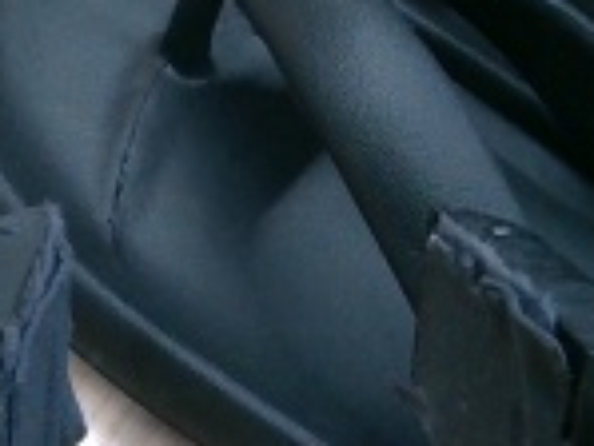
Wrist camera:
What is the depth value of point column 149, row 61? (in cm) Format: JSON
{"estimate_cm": 19.6}
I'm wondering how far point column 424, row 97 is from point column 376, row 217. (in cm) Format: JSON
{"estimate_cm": 2.3}
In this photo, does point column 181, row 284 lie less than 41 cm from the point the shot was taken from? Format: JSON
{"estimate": true}
